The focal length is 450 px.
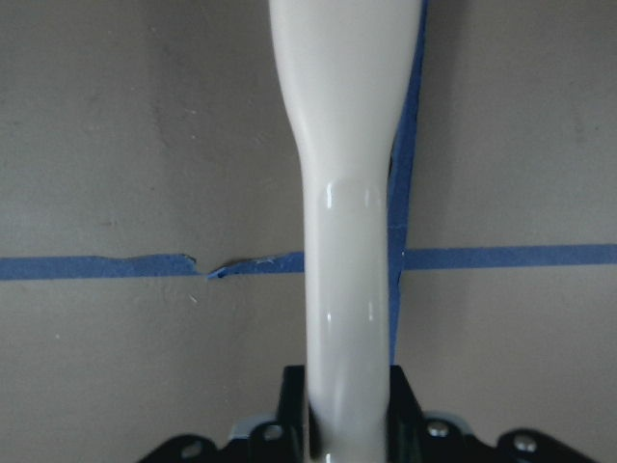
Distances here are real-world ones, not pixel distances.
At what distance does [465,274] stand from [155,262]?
0.13 meters

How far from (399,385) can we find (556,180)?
111 mm

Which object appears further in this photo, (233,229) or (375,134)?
(233,229)

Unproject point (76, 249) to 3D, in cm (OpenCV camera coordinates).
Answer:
(-9.6, 0.8, 17.9)

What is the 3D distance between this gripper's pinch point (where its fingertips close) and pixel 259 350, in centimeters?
5.7

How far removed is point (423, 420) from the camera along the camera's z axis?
0.388 ft

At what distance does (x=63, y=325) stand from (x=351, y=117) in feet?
0.52

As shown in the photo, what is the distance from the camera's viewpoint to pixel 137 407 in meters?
0.21

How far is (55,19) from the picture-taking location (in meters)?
0.15

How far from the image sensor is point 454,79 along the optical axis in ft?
0.55

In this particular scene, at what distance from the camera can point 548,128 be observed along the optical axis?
0.18 m

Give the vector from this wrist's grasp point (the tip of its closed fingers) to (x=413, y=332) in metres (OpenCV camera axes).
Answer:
(0.035, -0.012, 0.048)

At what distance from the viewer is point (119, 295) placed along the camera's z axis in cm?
18.8

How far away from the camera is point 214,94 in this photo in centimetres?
16.2

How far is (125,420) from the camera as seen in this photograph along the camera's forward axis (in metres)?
0.21

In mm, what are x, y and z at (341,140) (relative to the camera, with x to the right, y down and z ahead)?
(7, -23, 115)

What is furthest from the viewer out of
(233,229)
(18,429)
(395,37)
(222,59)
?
(18,429)

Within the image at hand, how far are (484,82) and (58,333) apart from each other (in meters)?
0.20

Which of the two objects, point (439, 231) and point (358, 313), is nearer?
point (358, 313)

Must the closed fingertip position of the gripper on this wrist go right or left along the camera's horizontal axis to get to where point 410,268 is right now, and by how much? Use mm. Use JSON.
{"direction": "right", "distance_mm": 31}

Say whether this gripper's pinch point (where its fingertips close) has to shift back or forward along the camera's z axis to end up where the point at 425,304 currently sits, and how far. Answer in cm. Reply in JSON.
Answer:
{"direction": "forward", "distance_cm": 4.3}

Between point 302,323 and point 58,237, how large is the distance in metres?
0.11

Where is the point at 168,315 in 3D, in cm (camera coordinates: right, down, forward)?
(-6.3, 3.8, 19.4)

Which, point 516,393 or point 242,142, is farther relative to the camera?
point 516,393

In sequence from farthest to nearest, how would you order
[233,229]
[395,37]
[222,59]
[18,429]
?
[18,429] → [233,229] → [222,59] → [395,37]

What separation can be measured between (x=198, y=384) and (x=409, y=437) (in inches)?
4.77

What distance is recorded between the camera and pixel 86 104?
160mm
